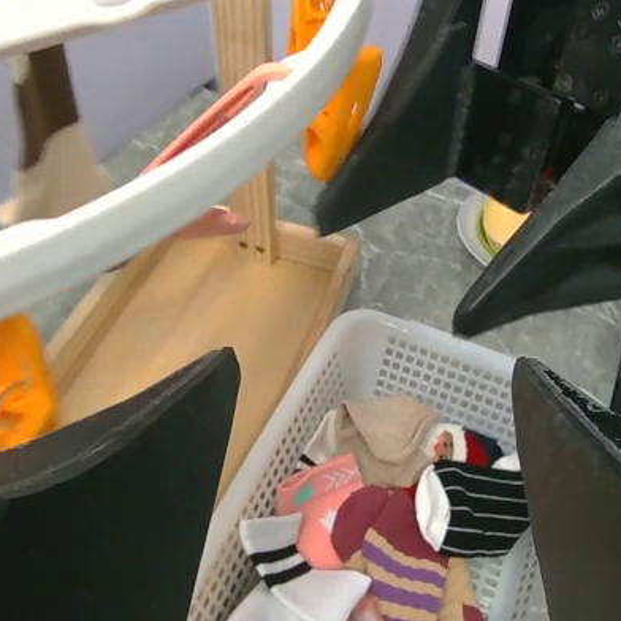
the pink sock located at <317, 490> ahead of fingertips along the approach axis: 12 cm
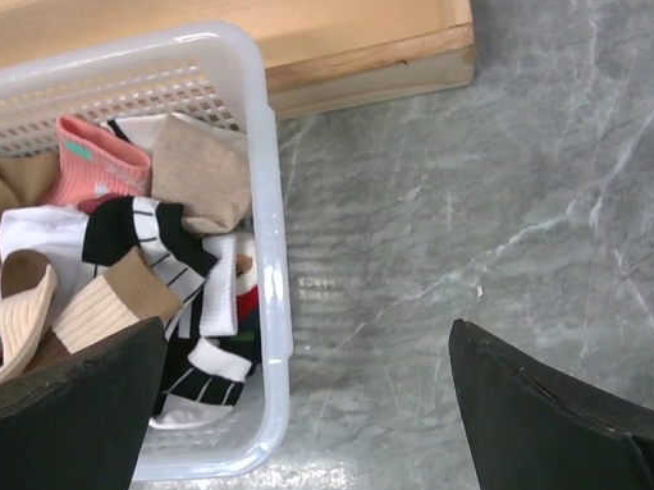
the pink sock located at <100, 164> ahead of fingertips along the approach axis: 22 cm
